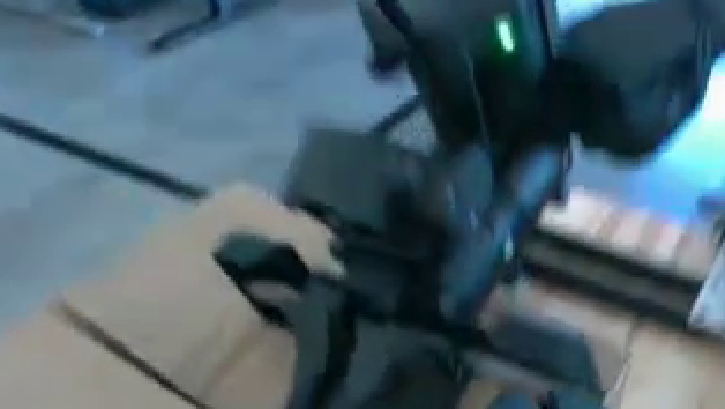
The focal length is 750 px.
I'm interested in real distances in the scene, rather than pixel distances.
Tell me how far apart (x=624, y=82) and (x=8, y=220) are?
86.52 inches

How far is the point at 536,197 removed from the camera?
0.337m

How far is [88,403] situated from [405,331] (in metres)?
0.136

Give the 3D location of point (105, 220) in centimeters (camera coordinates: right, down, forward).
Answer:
(-70.3, 5.4, 221.7)

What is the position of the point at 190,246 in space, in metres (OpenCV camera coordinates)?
(-0.087, 0.023, 0.407)

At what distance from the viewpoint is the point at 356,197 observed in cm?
28.6

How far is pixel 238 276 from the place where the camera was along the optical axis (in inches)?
14.04

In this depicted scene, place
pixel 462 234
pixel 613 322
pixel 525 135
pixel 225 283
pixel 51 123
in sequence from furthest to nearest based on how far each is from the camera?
pixel 51 123
pixel 613 322
pixel 225 283
pixel 525 135
pixel 462 234

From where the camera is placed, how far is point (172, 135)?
2559 millimetres

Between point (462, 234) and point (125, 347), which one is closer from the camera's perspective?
point (462, 234)

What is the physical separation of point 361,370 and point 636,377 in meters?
0.449

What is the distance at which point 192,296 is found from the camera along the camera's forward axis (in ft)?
1.228

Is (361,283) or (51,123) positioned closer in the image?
(361,283)

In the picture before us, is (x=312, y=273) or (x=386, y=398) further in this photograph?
(x=312, y=273)

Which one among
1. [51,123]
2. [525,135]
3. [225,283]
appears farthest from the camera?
[51,123]

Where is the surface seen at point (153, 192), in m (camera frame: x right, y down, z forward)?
(-0.599, -0.025, 2.325)

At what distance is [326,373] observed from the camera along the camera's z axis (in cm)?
30.2

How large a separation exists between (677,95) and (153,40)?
9.822ft

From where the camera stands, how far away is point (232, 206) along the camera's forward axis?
1.421 feet

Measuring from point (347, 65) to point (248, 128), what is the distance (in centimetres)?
54.1

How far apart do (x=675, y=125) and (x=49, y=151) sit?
244.3 centimetres

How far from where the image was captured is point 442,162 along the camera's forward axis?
0.958 ft

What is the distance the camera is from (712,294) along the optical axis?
2.298ft
